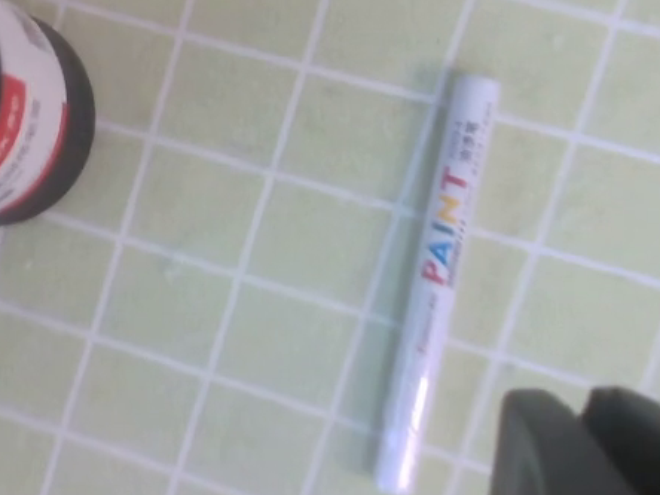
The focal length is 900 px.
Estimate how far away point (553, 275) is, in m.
0.310
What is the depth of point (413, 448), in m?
0.317
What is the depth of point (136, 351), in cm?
34.2
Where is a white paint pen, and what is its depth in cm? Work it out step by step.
Location: (473, 106)
Opposite edges: (389, 492), (479, 78)
Size in the image = √((479 - 389)² + (492 - 78)²) = 424 px
Physical size ≈ 14.8 cm
Distance = focal length × physical size / size in the image = 900 × 14.8 / 424 = 31.4 cm
